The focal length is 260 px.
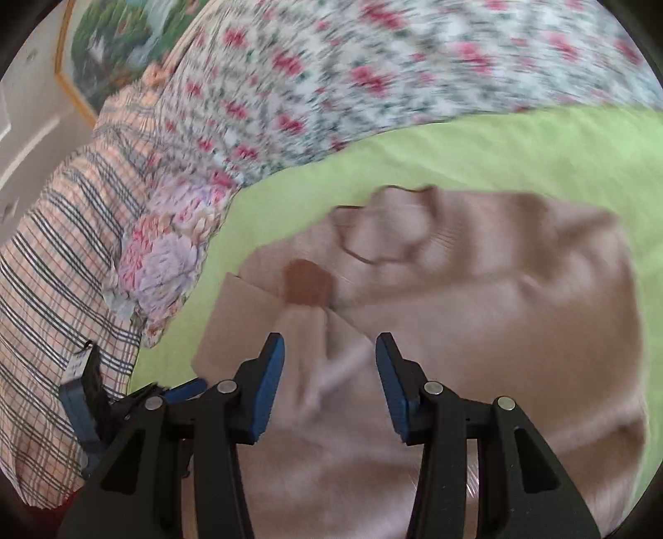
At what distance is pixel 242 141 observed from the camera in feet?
1.356

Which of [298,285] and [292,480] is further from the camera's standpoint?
[298,285]

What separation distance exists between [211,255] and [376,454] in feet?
1.550

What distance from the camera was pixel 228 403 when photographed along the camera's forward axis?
0.068 metres

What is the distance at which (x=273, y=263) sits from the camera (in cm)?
32.3

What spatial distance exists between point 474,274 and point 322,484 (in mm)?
202

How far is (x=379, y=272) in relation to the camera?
9.43 inches

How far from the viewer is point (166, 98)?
1.261ft

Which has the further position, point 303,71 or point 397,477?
point 303,71

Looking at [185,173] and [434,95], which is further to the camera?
[185,173]

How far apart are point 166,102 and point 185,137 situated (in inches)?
4.32

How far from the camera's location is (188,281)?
51.6cm

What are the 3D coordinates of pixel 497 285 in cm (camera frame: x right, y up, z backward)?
(13.1, -0.9, -16.5)

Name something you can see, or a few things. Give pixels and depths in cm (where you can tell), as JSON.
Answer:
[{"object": "floral quilt", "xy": [373, 83], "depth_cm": 25.8}, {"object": "sweater", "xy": [497, 332], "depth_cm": 14.9}, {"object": "flowered pillow", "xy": [165, 257], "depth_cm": 49.0}, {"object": "green sheet", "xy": [497, 153], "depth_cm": 20.7}, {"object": "plaid blanket", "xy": [49, 269]}]

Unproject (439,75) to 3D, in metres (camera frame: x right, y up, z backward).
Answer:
(0.135, 0.240, -0.217)

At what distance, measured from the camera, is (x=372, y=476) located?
0.134 m

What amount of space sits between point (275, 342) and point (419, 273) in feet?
0.499

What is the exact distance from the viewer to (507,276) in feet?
0.538
